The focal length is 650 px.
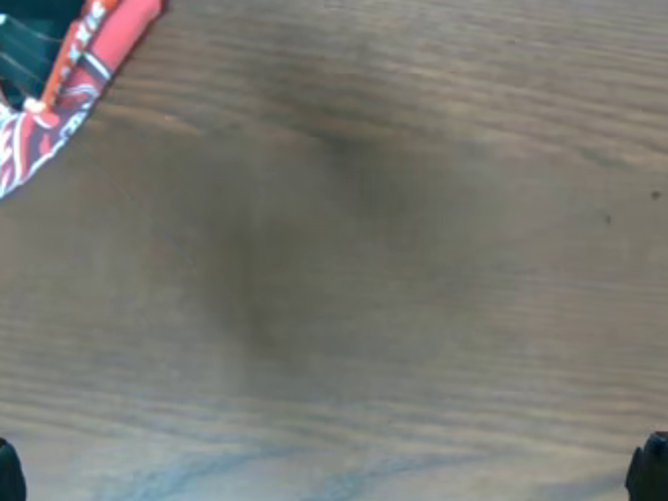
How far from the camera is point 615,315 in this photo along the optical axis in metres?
0.389

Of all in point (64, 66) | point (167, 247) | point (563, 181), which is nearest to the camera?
point (64, 66)

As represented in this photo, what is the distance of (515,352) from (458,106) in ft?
0.530

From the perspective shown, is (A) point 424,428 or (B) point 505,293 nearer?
(A) point 424,428

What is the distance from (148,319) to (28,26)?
6.54 inches

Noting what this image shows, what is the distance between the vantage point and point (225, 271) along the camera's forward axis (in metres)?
0.374

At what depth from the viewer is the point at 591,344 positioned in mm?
382

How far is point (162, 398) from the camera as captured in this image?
1.150 feet

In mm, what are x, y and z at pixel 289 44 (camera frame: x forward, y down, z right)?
(423, -135, -30)

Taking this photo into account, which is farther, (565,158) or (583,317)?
(565,158)

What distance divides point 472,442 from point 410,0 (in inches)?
11.46

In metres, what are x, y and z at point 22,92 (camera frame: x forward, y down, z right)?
(0.336, -0.083, -0.164)

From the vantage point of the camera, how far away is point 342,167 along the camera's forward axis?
15.77 inches

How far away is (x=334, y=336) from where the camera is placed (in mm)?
369

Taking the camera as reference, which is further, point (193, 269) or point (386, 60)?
point (386, 60)

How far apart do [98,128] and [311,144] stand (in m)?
0.131

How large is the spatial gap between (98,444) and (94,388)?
2.9 centimetres

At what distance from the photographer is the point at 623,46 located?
0.447 m

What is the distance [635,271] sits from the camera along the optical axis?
1.307 ft

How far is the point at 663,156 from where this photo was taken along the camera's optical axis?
42.4 centimetres

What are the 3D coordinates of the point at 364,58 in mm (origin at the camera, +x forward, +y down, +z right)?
(425, -127, 20)

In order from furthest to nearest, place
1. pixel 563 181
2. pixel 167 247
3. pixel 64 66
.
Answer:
pixel 563 181, pixel 167 247, pixel 64 66

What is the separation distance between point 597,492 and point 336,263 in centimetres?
19.3
